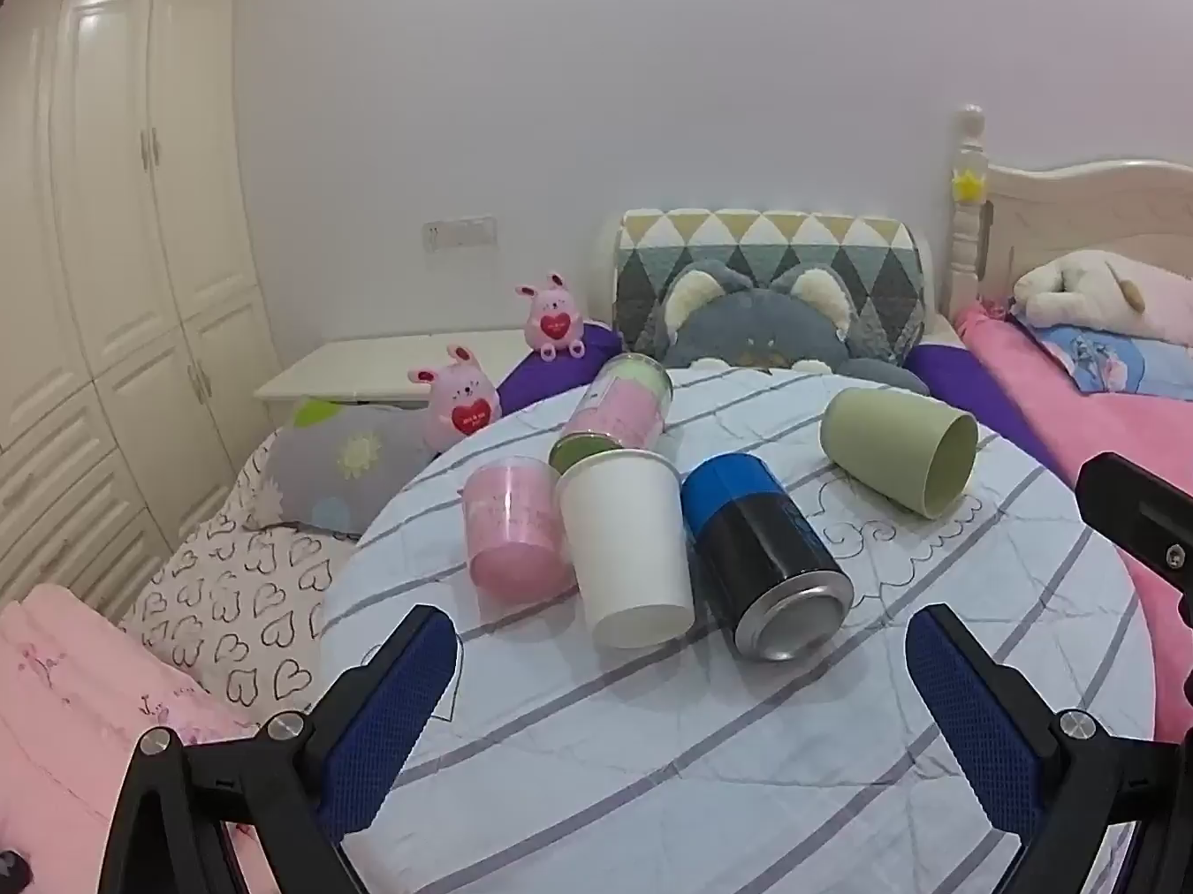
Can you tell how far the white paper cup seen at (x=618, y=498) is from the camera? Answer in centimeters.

roughly 28.2 centimeters

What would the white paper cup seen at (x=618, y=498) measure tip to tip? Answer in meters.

roughly 0.106 meters

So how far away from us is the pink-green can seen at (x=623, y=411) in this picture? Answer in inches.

roughly 15.0 inches

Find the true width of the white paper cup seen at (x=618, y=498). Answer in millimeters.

roughly 60 millimeters

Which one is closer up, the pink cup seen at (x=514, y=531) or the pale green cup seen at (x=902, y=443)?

the pink cup

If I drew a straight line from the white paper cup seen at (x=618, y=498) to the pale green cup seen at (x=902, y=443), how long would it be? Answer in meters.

roughly 0.193 meters

